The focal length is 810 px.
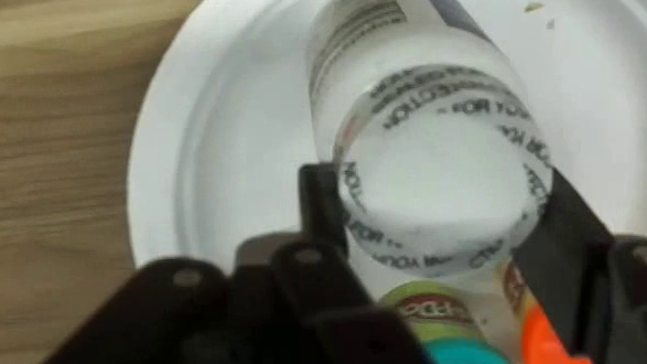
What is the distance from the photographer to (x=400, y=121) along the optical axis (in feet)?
0.469

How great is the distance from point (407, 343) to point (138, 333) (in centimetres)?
3.5

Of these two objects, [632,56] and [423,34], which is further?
[632,56]

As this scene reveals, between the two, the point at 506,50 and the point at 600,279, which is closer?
the point at 600,279

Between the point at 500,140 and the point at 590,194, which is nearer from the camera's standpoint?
the point at 500,140

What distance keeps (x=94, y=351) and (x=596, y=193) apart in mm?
246

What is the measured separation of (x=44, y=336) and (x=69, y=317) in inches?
0.54

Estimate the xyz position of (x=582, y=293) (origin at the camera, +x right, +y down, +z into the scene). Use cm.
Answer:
(4.3, 1.8, 13.9)

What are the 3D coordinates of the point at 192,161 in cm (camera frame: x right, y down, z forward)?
(-4.6, -0.7, 27.8)

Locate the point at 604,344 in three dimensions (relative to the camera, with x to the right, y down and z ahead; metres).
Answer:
(0.044, 0.025, 0.133)

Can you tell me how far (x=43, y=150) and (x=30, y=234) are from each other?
34mm

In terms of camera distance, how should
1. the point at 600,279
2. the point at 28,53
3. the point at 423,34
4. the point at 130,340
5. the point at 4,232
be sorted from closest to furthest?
the point at 130,340
the point at 600,279
the point at 423,34
the point at 28,53
the point at 4,232

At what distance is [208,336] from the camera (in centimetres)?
11.5

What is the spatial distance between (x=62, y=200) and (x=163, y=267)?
0.626ft

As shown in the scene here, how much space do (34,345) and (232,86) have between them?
0.440 feet

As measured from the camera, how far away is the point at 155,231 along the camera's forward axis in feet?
0.924

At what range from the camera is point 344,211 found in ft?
0.483

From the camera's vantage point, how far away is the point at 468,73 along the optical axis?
148mm

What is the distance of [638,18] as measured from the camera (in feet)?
0.899

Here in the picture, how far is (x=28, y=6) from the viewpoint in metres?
0.268

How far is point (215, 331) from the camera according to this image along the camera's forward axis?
0.116m

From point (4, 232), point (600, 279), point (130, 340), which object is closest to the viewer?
point (130, 340)

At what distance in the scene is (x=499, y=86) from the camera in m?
0.148
